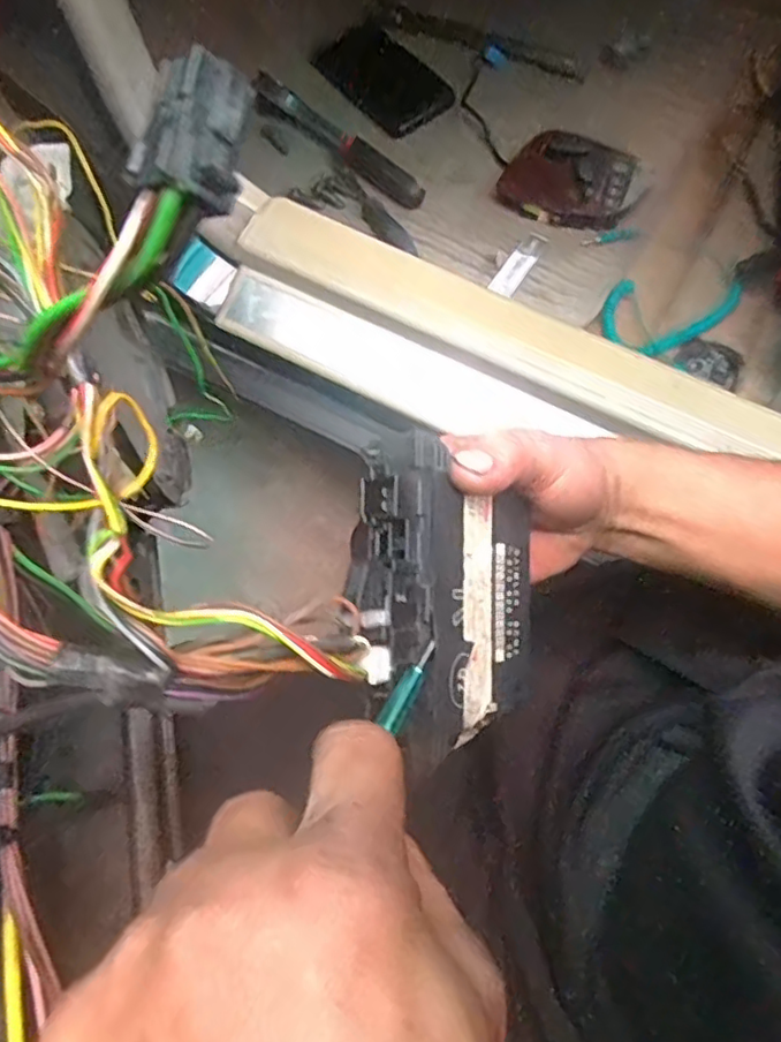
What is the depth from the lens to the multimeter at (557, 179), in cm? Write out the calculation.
Edges: (503, 172), (626, 209)
True span across the line of sight ≈ 12.2 cm
Span in pixels = √((626 − 503)² + (209 − 172)²) = 128 px
Focal length ≈ 680 px
Depth = focal length × true span / span in pixels = 680 × 12.2 / 128 = 64.8 cm
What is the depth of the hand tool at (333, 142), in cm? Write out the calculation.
Edges: (252, 82), (423, 200)
True span across the line of sight ≈ 20.5 cm
Span in pixels = √((423 − 252)² + (200 − 82)²) = 208 px
Depth = focal length × true span / span in pixels = 680 × 20.5 / 208 = 67.0 cm
